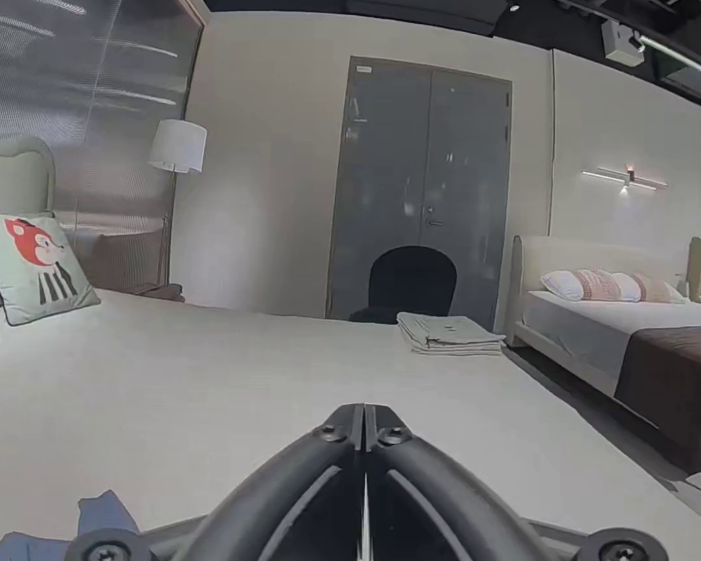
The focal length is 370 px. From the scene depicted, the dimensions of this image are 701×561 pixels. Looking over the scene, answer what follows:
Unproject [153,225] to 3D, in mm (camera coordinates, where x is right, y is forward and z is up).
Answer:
(-1535, 2595, 402)

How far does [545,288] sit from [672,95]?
2915mm

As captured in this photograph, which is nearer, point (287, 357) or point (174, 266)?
point (287, 357)

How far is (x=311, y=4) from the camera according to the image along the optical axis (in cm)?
266.4

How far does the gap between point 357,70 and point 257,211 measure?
1.441 metres

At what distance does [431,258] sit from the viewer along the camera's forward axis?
2.061 meters

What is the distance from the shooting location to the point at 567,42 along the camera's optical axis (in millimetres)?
2692

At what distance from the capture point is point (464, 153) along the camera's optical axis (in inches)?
111.72

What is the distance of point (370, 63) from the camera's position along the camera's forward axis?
273.4cm

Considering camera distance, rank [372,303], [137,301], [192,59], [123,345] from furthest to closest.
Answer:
[192,59] > [372,303] > [137,301] > [123,345]

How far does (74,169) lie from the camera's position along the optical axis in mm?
1592

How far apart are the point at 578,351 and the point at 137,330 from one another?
7.280 feet

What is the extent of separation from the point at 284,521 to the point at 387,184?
9.659 feet

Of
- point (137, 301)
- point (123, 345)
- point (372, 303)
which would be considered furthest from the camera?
point (372, 303)

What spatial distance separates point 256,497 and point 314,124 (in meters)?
3.038

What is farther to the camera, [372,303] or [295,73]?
[295,73]

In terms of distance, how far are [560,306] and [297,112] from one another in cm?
248.2

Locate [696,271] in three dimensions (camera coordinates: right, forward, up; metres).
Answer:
(3.738, 2.819, 0.006)

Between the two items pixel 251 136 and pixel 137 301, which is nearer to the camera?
pixel 137 301

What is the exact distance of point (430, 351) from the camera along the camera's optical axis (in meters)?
1.058

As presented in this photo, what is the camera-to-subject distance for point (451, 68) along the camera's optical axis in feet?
8.960

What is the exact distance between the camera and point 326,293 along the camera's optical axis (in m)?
2.980

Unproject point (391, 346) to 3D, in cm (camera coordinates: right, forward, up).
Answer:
(12.3, 110.4, -20.3)
